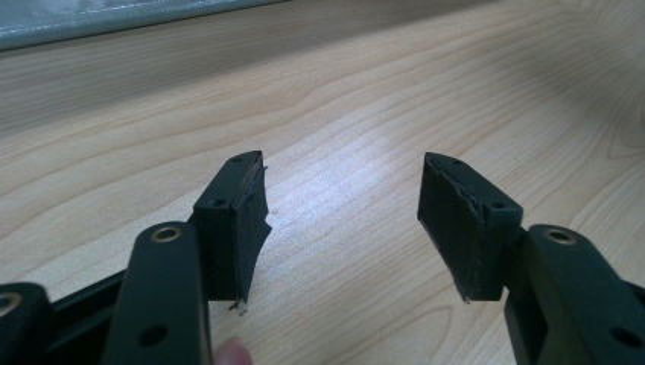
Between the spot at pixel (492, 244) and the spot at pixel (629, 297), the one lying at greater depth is the spot at pixel (492, 244).
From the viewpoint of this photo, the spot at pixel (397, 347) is 0.127 metres away.
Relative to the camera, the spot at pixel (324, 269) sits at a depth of 0.134 metres.
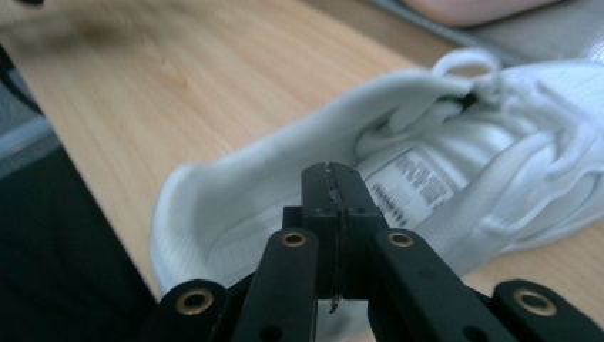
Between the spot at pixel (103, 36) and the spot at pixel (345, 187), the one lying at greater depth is the spot at pixel (103, 36).
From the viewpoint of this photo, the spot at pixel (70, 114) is 0.242 metres away.
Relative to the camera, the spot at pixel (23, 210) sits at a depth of 0.269 metres.
